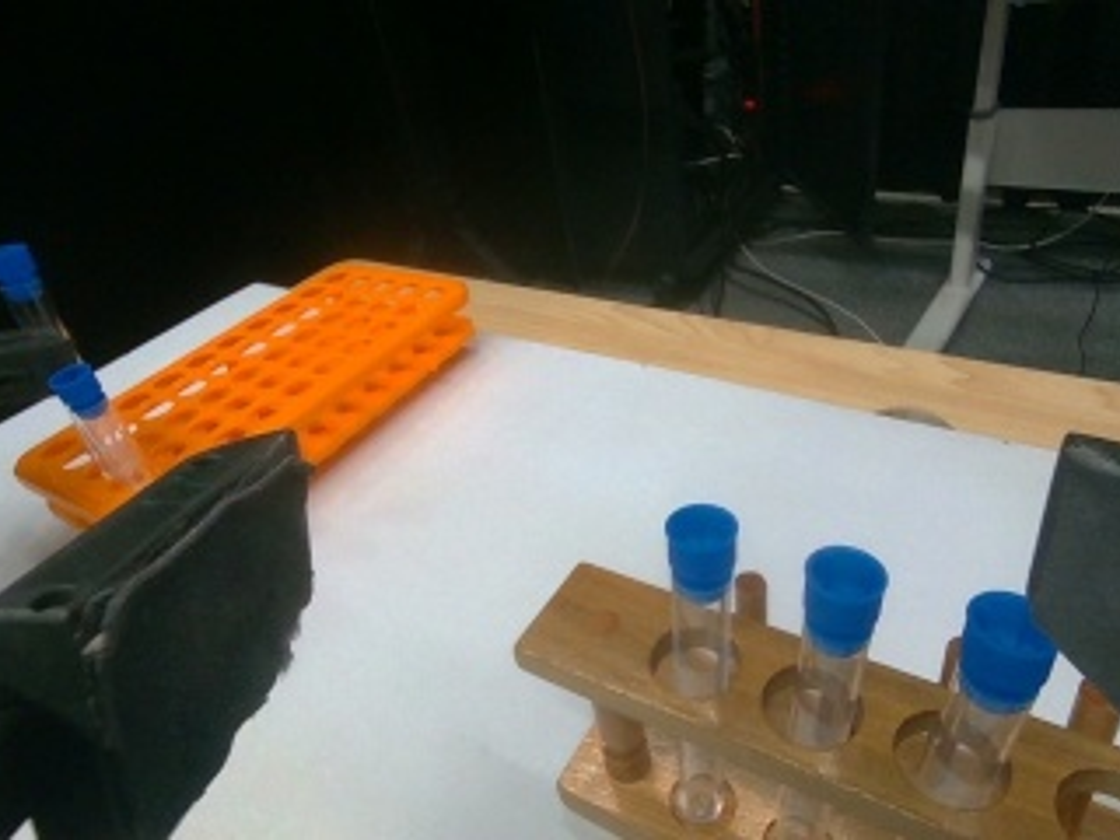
### How long is the blue screw cap @ (1006,642) please? Answer in cm. Use a full sentence.
The true length of the blue screw cap @ (1006,642), not its pixel size, is 2.1 cm.

### Estimate how far from the lens the blue screw cap @ (1006,642) is. Answer in cm. Use a full sentence.
In this image, the depth of the blue screw cap @ (1006,642) is roughly 13.6 cm.

